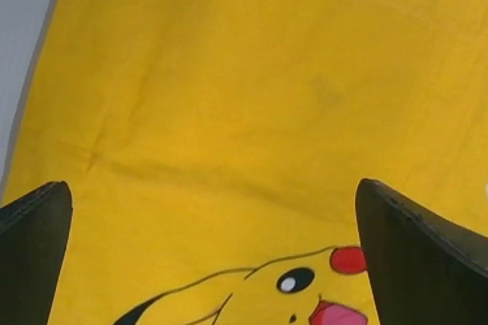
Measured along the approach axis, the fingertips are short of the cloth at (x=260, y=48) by 15.1cm.
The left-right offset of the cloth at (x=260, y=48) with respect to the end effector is 2.9cm right.
